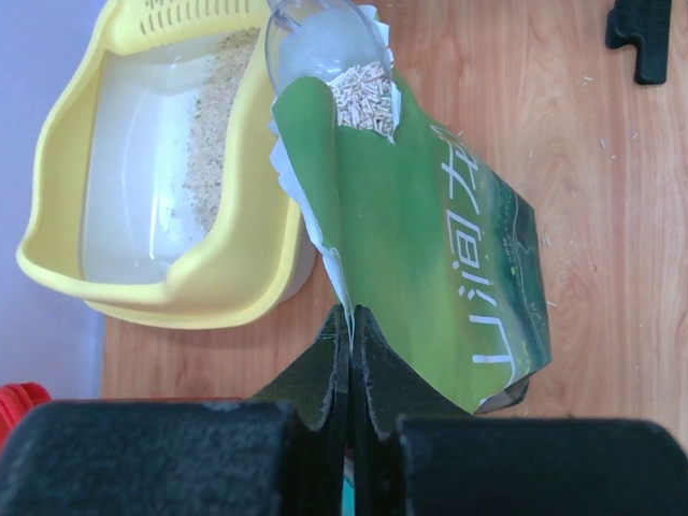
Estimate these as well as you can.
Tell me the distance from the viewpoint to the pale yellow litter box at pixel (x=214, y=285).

0.358 m

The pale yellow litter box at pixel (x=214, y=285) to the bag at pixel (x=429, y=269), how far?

0.222 m

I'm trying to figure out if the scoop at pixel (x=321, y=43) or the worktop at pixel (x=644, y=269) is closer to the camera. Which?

the scoop

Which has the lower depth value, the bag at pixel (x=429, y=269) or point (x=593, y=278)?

the bag at pixel (x=429, y=269)

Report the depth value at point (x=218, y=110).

0.544 m

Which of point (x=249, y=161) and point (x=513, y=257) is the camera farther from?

point (x=249, y=161)

